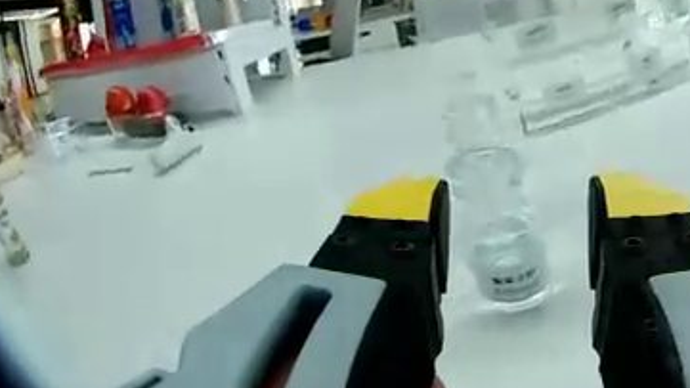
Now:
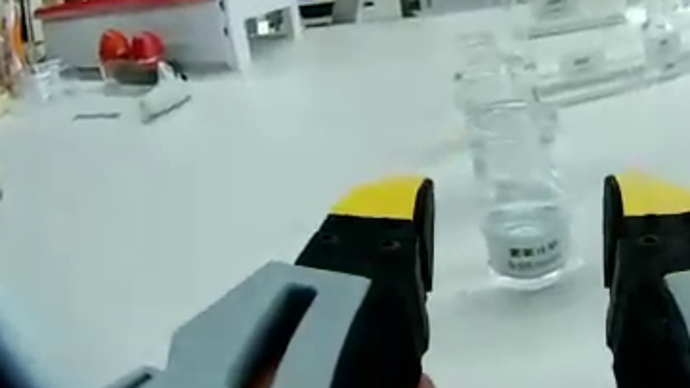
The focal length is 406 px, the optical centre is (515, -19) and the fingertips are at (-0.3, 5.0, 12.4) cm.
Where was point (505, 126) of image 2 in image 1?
[474, 175]
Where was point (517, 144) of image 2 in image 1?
[487, 188]
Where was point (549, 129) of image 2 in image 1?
[516, 173]
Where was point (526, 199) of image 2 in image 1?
[504, 233]
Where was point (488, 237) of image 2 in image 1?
[473, 268]
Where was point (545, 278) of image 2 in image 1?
[529, 300]
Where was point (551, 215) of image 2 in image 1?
[528, 245]
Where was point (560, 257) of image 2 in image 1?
[539, 283]
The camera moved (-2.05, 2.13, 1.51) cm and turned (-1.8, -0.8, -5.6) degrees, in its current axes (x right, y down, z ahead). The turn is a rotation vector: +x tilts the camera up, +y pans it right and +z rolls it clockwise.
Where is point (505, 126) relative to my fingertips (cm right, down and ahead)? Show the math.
Match in image 1: (474, 175)
Lens distortion: too large to triangulate
Estimated depth ≈ 16.5 cm
Right of the camera ≈ -0.4 cm
Down from the camera ≈ 6.2 cm
Offset = (right, down, depth) − fingertips = (-0.4, 6.2, 16.5) − (-0.3, 5.0, 12.4) = (-0.1, 1.2, 4.1) cm
Between the fingers? no
